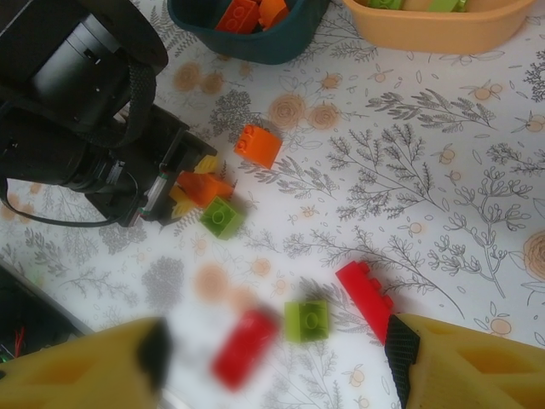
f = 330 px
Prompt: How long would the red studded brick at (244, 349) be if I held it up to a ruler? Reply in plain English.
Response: The longest visible dimension of the red studded brick at (244, 349) is 67 millimeters.

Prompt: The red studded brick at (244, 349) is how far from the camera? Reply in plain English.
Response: The camera is separated from the red studded brick at (244, 349) by 290 millimeters.

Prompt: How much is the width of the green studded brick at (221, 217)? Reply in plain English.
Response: In reality, the green studded brick at (221, 217) is 37 millimeters wide.

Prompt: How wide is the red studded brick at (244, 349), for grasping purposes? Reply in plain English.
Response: Side to side, the width of the red studded brick at (244, 349) is about 33 millimeters.

